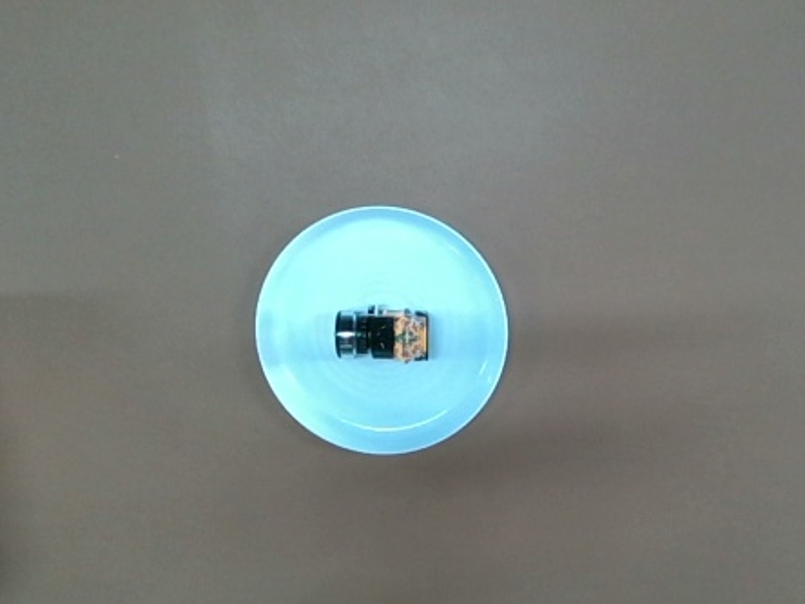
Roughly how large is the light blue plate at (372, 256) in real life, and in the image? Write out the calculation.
Real size ≈ 18.4 cm
Edges: (256, 331), (506, 331)
Size in pixels = 506 - 256 = 250 px
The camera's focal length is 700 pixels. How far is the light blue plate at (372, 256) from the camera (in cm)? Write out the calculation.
Depth = focal length * real size / size in pixels = 700 * 18.4 / 250 = 51.5 cm
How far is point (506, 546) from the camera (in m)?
0.579
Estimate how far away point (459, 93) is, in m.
0.493
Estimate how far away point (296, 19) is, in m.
0.479
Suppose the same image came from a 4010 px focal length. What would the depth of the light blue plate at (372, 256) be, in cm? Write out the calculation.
Depth = focal length * real size / size in pixels = 4010 * 18.4 / 250 = 295.1 cm
